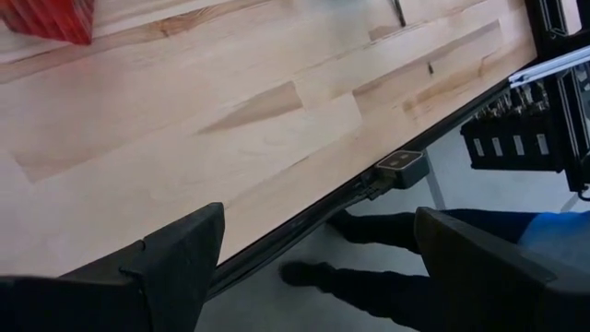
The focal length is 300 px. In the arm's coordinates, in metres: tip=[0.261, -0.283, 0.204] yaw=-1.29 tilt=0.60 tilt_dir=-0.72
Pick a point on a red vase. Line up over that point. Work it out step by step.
Red vase: pixel (56, 19)
Where the gripper would land: (201, 181)
Offset right in the image ≈ -0.105 m
Offset up in the image ≈ 0.124 m
Image right, in the arm's axes = (cos(yaw), sin(yaw)) = (cos(-1.29), sin(-1.29)) = (0.277, -0.961)
Image up, in the arm's axes = (-sin(yaw), cos(yaw)) = (0.961, 0.277)
Move = offset right × image right + offset up × image up = -0.105 × (0.277, -0.961) + 0.124 × (0.961, 0.277) = (0.090, 0.135) m
New position = tip + move = (0.261, -0.283) + (0.090, 0.135) = (0.351, -0.148) m
Distance to move = √(0.090² + 0.135²) = 0.162 m
Lined up before the move (within 0.02 m)? 0.162 ≥ 0.02, so no
